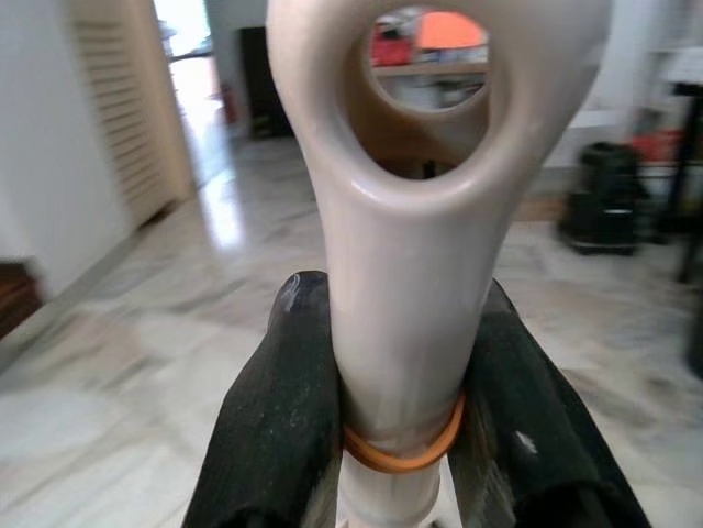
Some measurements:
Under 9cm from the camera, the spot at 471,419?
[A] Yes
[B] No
[A]
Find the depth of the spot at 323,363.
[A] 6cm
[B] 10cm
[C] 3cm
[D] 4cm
[A]
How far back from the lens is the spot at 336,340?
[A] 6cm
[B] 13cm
[A]
